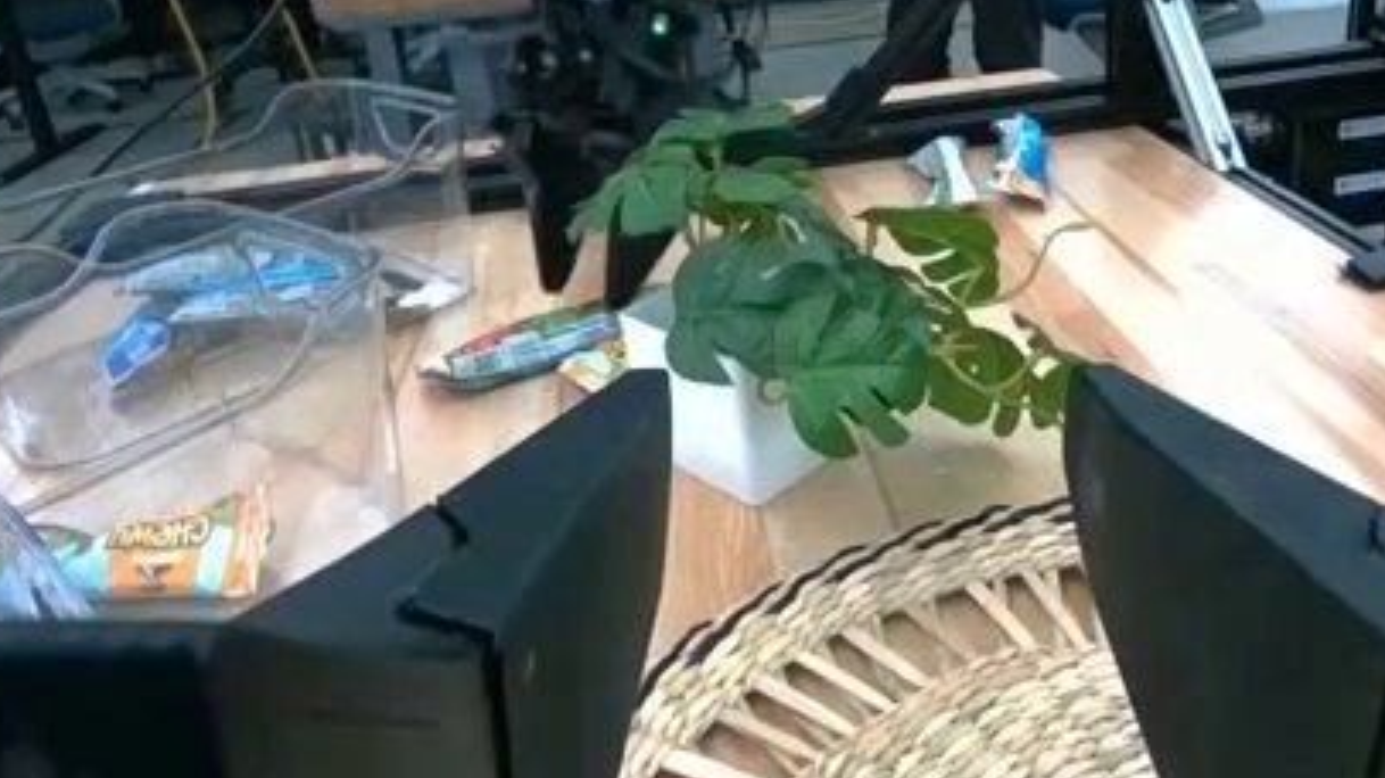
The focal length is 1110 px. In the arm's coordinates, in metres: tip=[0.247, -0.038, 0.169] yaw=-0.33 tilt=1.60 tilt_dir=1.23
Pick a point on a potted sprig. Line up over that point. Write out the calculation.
Potted sprig: at (810, 336)
Going straight down, the gripper lands: below the picture
Error right in the picture ≈ -0.008 m
Error up in the picture ≈ 0.208 m
Picture right, in the arm's axes = (cos(yaw), sin(yaw)) = (cos(-0.33), sin(-0.33)) = (0.946, -0.324)
Picture up, in the arm's axes = (-sin(yaw), cos(yaw)) = (0.324, 0.946)
Move = error right * picture right + error up * picture up = -0.008 * (0.946, -0.324) + 0.208 * (0.324, 0.946) = (0.060, 0.199) m
Target = tip + move = (0.247, -0.038) + (0.060, 0.199) = (0.307, 0.161) m
Distance to move = sqrt(0.060^2 + 0.199^2) = 0.208 m
Lined up before moving (within 0.02 m)? 0.208 >= 0.02, so no
